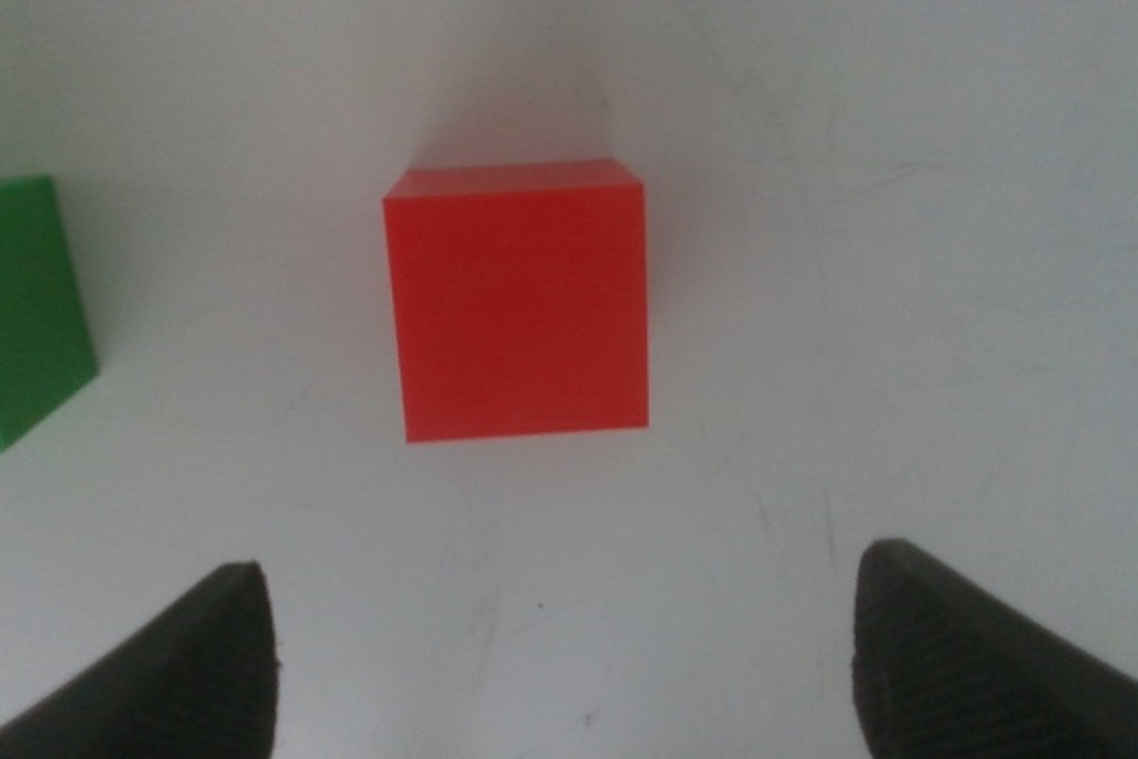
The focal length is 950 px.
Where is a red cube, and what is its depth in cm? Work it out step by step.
Position in the image: (515, 239)
Opposite edges: (394, 307), (645, 291)
Size in pixels = √((645 − 394)² + (307 − 291)²) = 252 px
Physical size ≈ 4.7 cm
Depth = focal length × physical size / size in pixels = 950 × 4.7 / 252 = 17.7 cm
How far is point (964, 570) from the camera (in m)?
0.257
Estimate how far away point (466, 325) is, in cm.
17.9
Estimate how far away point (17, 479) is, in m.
0.237
